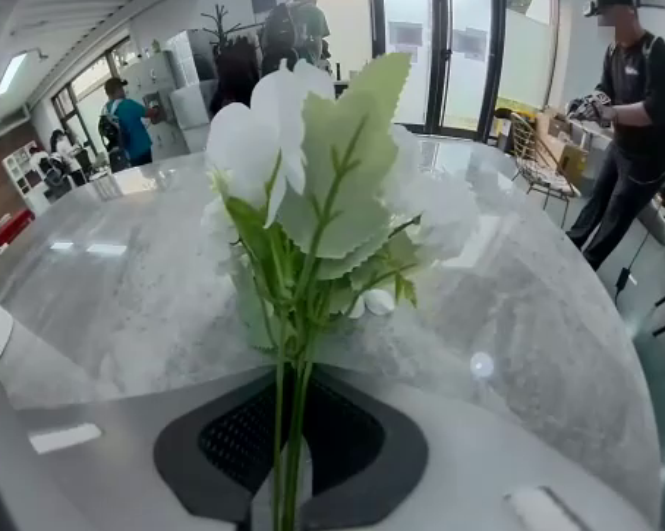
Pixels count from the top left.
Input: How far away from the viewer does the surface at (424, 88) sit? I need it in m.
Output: 2.320 meters
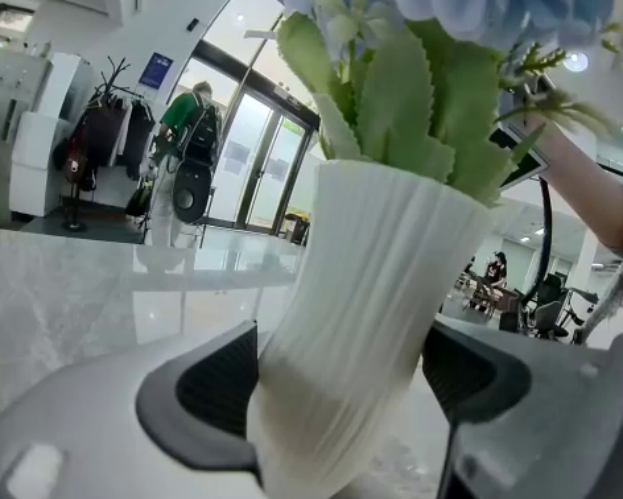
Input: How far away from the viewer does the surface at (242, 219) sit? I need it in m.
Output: 3.594 meters
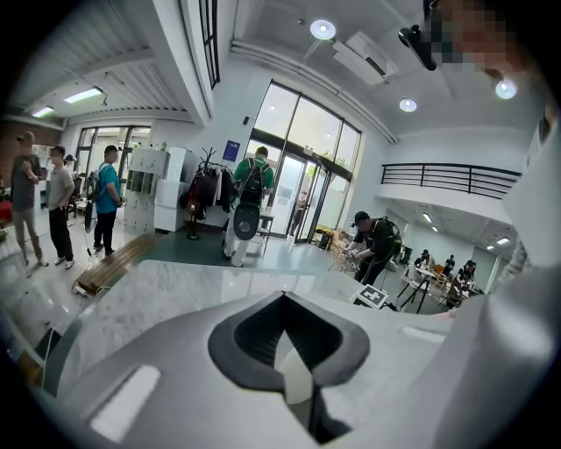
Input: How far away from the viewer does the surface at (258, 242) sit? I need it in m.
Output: 2.760 meters
